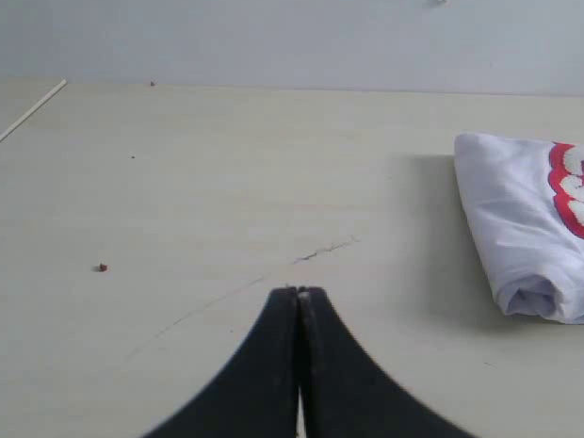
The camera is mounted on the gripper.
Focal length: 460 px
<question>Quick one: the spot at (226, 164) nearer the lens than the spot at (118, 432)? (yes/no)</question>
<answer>no</answer>
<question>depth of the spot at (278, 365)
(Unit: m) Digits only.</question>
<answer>0.081</answer>
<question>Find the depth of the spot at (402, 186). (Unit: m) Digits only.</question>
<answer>0.470</answer>
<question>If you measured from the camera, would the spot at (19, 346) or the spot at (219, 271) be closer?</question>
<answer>spot at (19, 346)</answer>
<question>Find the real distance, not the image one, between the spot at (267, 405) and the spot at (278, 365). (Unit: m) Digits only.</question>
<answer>0.013</answer>
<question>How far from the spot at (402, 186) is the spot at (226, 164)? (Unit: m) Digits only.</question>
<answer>0.187</answer>
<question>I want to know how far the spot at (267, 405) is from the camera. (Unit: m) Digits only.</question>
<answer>0.069</answer>
